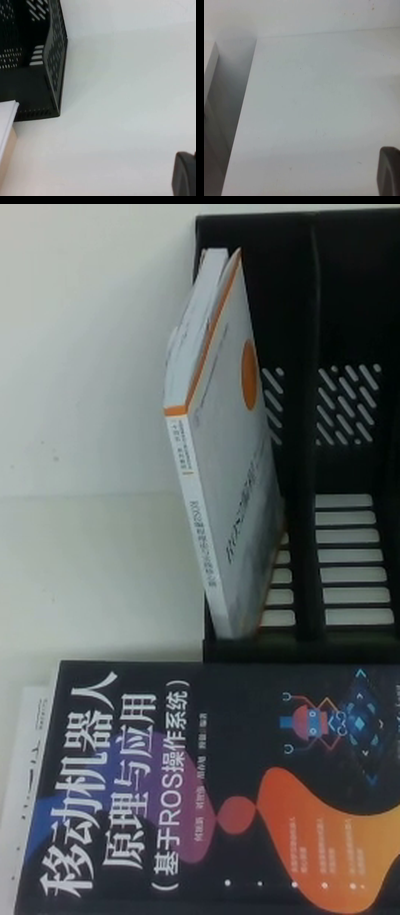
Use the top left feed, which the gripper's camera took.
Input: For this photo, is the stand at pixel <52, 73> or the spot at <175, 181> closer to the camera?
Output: the spot at <175, 181>
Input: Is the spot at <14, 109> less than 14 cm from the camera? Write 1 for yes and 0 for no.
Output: 0
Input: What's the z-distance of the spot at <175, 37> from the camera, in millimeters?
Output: 528 mm
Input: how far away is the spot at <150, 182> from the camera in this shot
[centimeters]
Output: 27.3 cm
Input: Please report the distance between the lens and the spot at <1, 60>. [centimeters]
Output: 39.7 cm
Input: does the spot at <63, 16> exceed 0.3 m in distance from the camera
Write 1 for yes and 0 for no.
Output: 1
